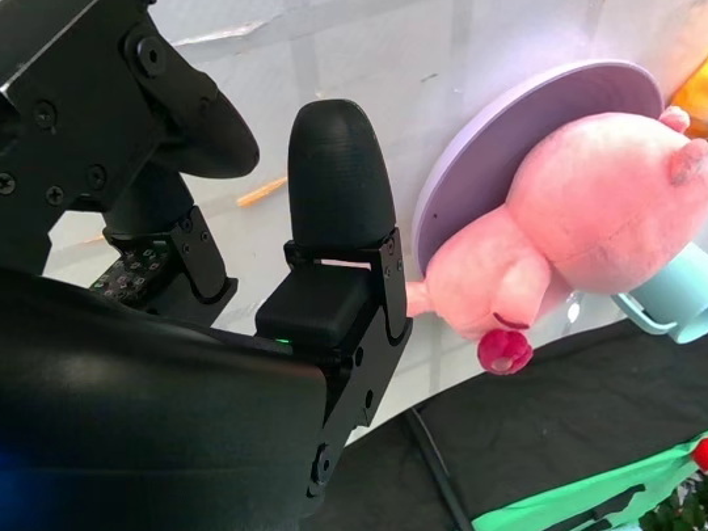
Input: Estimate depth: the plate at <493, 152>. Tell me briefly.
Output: 33.2 centimeters or so.
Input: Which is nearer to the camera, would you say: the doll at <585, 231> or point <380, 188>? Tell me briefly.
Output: Point <380, 188>, I think.
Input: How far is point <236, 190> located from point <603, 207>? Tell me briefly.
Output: Around 19.8 centimeters.
